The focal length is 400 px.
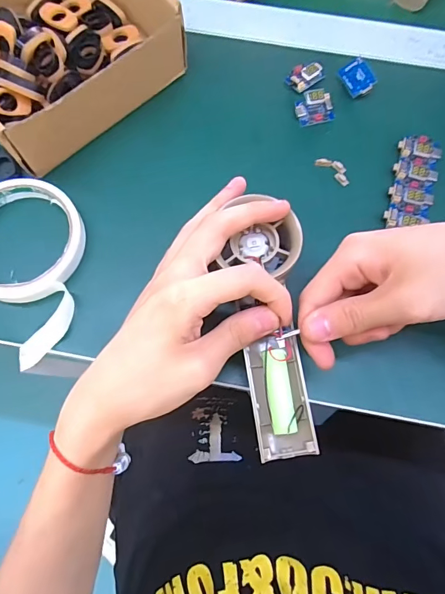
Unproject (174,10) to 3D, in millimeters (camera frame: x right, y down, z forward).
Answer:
(-35, -211, 299)

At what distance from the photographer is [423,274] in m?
0.21

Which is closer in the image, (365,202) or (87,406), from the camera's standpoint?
(87,406)

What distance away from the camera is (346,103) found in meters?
0.34

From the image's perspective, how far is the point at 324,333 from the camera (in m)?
0.24

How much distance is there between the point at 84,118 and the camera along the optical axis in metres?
0.31

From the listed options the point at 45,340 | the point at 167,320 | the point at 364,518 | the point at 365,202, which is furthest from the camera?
the point at 364,518

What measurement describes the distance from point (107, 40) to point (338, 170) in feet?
0.74

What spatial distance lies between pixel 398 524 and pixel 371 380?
194 mm

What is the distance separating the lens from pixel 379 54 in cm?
35.7

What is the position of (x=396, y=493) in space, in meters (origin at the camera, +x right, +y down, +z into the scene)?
(0.173, 0.195, 0.403)

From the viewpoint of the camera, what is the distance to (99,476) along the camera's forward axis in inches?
9.64

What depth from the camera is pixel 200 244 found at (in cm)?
23.7

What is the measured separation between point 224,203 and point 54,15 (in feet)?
0.79

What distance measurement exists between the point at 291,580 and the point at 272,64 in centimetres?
41.9

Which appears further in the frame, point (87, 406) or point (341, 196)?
point (341, 196)

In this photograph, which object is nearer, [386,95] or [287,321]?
[287,321]

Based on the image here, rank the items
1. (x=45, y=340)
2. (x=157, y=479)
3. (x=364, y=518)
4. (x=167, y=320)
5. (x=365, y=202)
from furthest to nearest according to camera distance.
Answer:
(x=157, y=479)
(x=364, y=518)
(x=365, y=202)
(x=45, y=340)
(x=167, y=320)

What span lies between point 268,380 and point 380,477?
244mm

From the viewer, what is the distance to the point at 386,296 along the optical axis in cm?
21.7

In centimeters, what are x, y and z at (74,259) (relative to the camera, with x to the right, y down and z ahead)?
(-10.8, -2.8, 29.7)

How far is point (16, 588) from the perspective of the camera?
23.7 cm
